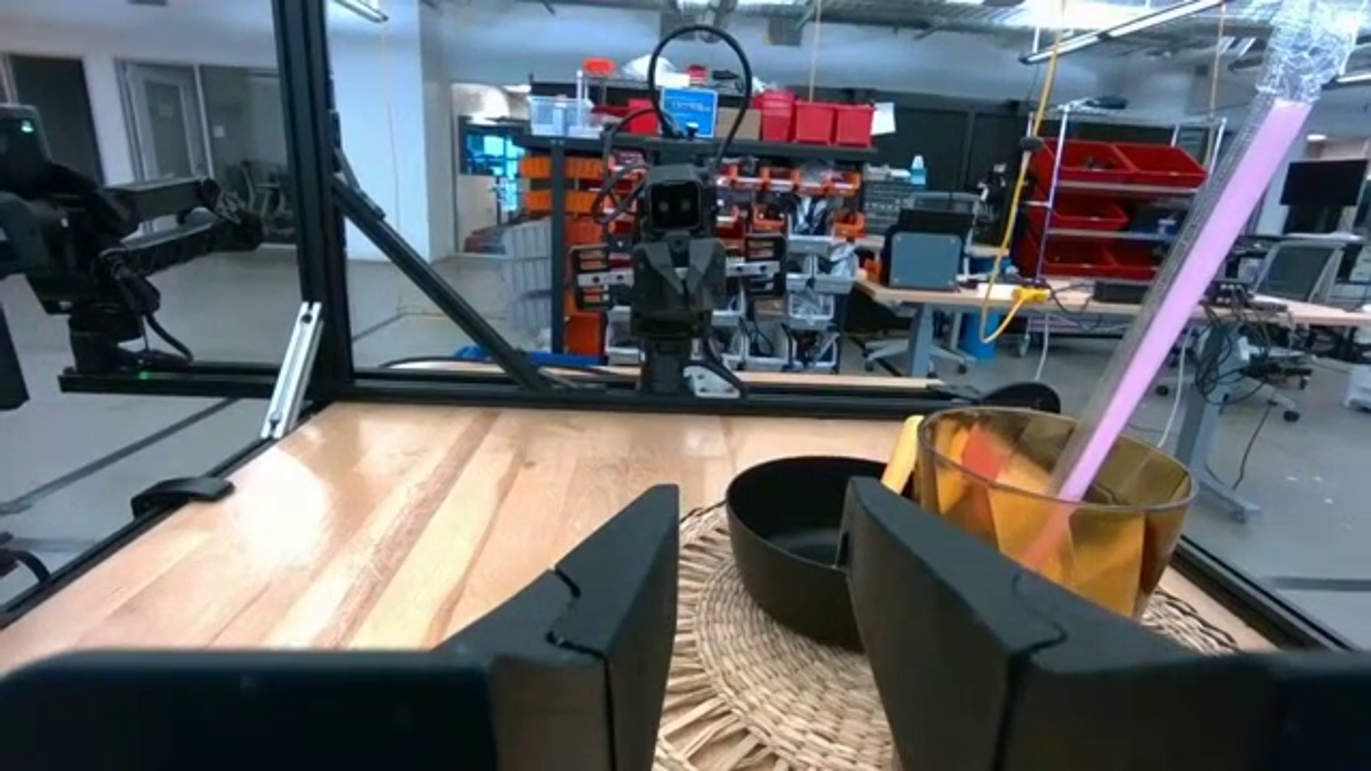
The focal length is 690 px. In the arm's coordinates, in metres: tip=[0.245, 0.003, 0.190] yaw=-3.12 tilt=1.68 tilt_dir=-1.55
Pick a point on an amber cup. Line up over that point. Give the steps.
Amber cup: at (988, 446)
Where the gripper would land: below the image
Offset right in the image ≈ 0.110 m
Offset up in the image ≈ 0.157 m
Image right, in the arm's axes = (cos(yaw), sin(yaw)) = (cos(-3.12), sin(-3.12)) = (-1.000, -0.022)
Image up, in the arm's axes = (-sin(yaw), cos(yaw)) = (0.022, -1.000)
Move = offset right × image right + offset up × image up = 0.110 × (-1.000, -0.022) + 0.157 × (0.022, -1.000) = (-0.107, -0.159) m
New position = tip + move = (0.245, 0.003) + (-0.107, -0.159) = (0.138, -0.156) m
Distance to move = √((-0.107)² + (-0.159)²) = 0.192 m
Lined up to begin with (within 0.02 m)? 0.192 ≥ 0.02, so no
